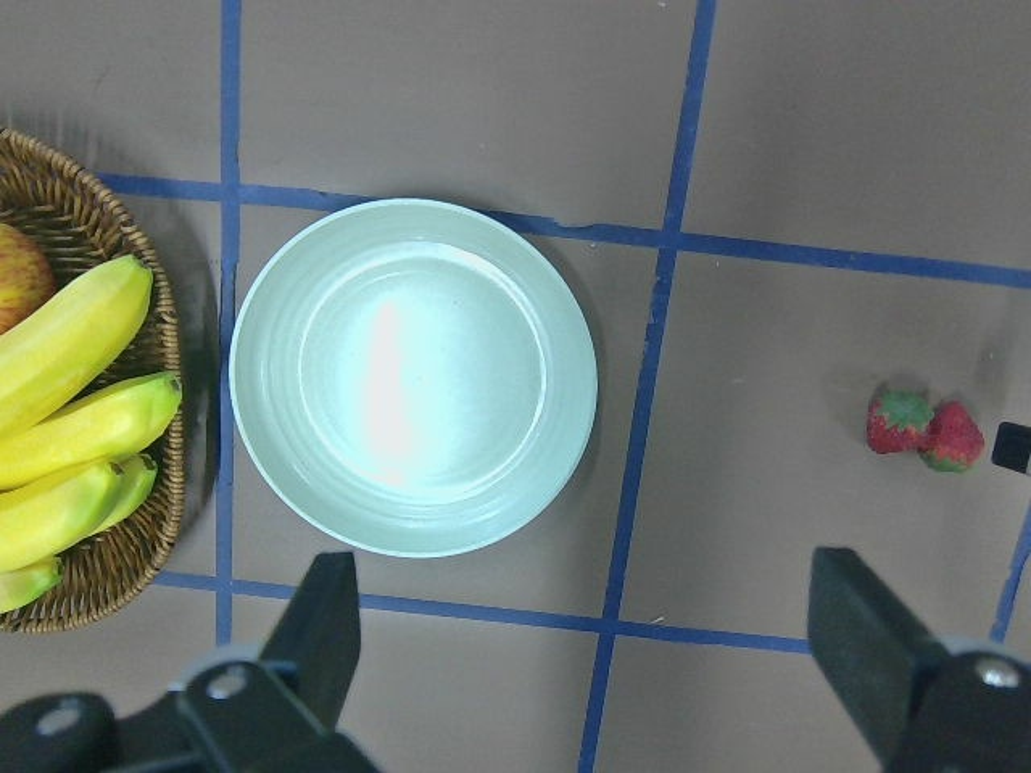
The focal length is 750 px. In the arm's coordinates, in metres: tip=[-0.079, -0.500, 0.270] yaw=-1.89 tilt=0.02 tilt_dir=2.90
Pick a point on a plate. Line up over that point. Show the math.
Plate: pixel (413, 369)
Where the gripper would land: (559, 350)
Gap right in the image ≈ -0.082 m
Gap up in the image ≈ -0.011 m
Image right, in the arm's axes = (cos(yaw), sin(yaw)) = (cos(-1.89), sin(-1.89)) = (-0.314, -0.949)
Image up, in the arm's axes = (-sin(yaw), cos(yaw)) = (0.949, -0.314)
Move = gap right × image right + gap up × image up = -0.082 × (-0.314, -0.949) + (-0.011) × (0.949, -0.314) = (0.015, 0.081) m
Goal = tip + move = (-0.079, -0.500) + (0.015, 0.081) = (-0.064, -0.419) m
Length of the move = √(0.015² + 0.081²) = 0.082 m
Lined up already (within 0.02 m)? 0.082 ≥ 0.02, so no
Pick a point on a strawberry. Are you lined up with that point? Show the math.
Strawberry: pixel (899, 414)
Where the gripper would land: (559, 350)
Gap right in the image ≈ 0.182 m
Gap up in the image ≈ -0.035 m
Image right, in the arm's axes = (cos(yaw), sin(yaw)) = (cos(-1.89), sin(-1.89)) = (-0.314, -0.949)
Image up, in the arm's axes = (-sin(yaw), cos(yaw)) = (0.949, -0.314)
Move = gap right × image right + gap up × image up = 0.182 × (-0.314, -0.949) + (-0.035) × (0.949, -0.314) = (-0.090, -0.162) m
Goal = tip + move = (-0.079, -0.500) + (-0.090, -0.162) = (-0.169, -0.662) m
Length of the move = √((-0.090)² + (-0.162)²) = 0.185 m
Lined up (within 0.02 m)? 0.185 ≥ 0.02, so no
